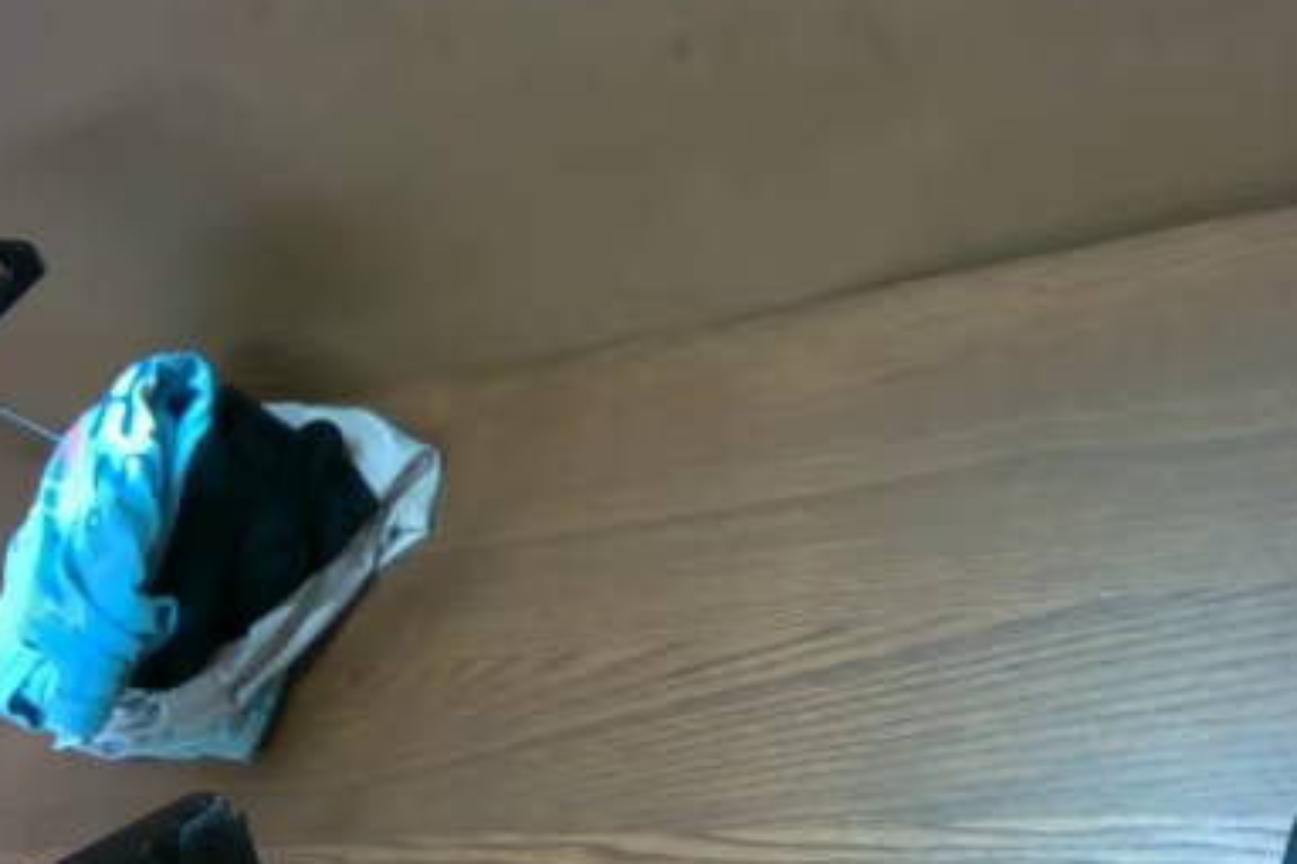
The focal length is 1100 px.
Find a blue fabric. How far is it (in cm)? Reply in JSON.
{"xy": [72, 625], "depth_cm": 68.3}
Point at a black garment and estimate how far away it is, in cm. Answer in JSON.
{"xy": [275, 492], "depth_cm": 75.8}
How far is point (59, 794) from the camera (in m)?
0.850
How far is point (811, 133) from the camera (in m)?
0.661
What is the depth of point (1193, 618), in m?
0.590
